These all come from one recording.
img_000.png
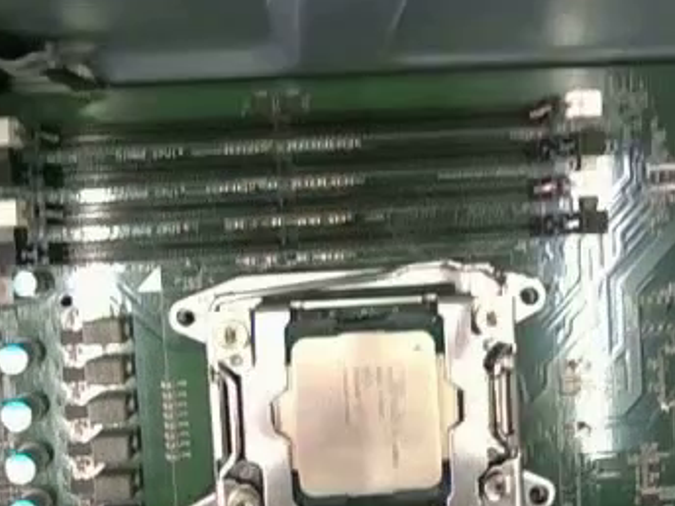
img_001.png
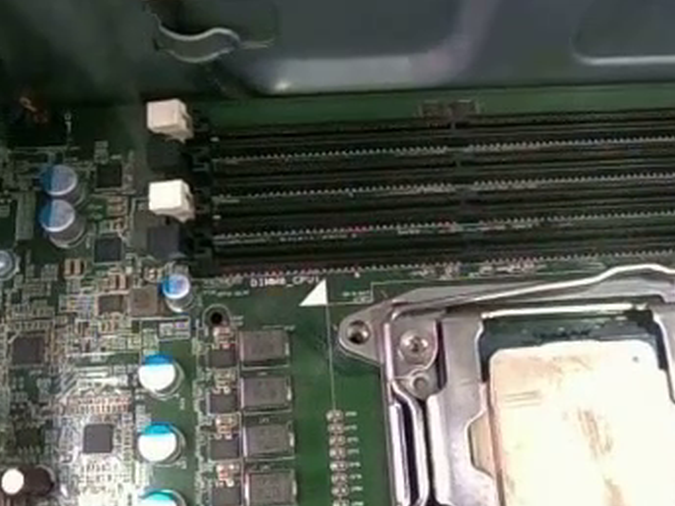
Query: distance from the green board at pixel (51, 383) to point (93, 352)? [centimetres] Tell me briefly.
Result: Around 1.1 cm.
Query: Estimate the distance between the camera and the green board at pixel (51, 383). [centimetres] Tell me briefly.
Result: It's roughly 17.4 cm from the lens.
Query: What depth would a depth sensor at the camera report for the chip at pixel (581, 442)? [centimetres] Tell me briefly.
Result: 16.6 cm, roughly.
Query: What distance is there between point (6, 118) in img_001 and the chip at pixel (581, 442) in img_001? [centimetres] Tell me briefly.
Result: That's roughly 15.6 cm.
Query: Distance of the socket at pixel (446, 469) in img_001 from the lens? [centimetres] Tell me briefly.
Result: About 16.5 cm.
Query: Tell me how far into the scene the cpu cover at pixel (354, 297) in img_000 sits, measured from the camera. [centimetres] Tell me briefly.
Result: I'd say 21.0 cm.
